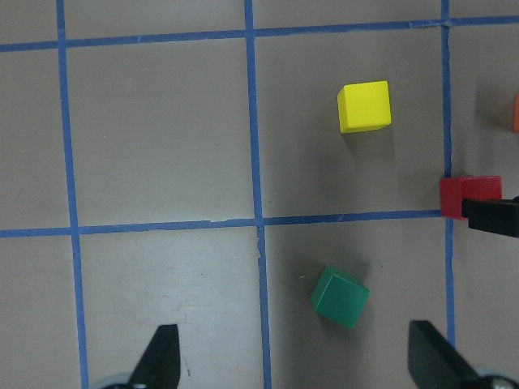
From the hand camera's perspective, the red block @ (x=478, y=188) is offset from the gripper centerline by 3.5 centimetres up.
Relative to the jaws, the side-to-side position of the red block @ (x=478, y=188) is 23.4 centimetres to the right.
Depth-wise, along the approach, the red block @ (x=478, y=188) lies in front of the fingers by 27.7 centimetres.
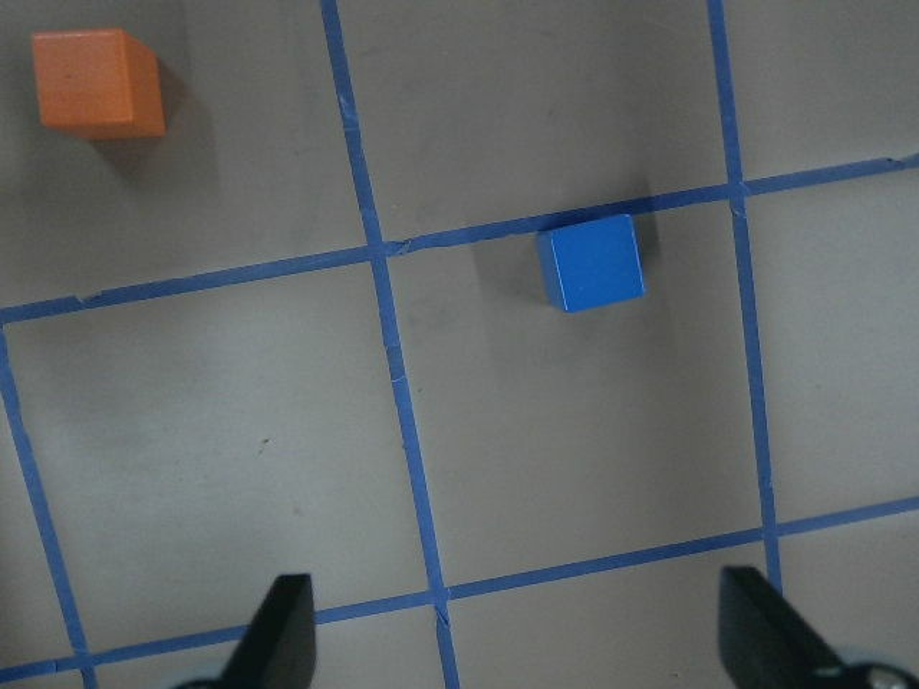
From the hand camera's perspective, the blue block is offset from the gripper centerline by 7.7 centimetres up.
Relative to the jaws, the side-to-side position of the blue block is 6.3 centimetres to the right.
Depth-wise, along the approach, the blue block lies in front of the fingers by 23.9 centimetres.
